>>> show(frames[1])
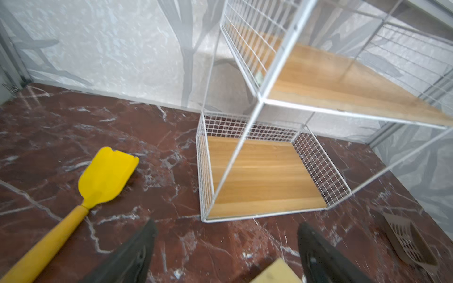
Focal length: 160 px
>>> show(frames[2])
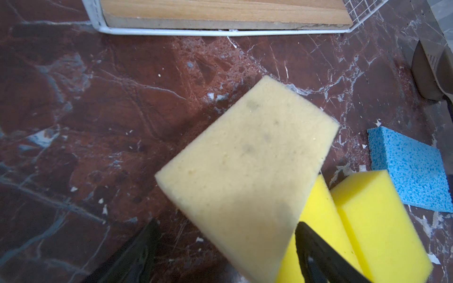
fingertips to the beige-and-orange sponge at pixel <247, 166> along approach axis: 1.6 cm.
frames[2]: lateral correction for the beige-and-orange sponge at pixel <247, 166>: Right.
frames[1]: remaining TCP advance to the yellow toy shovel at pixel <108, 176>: 16.2 cm.
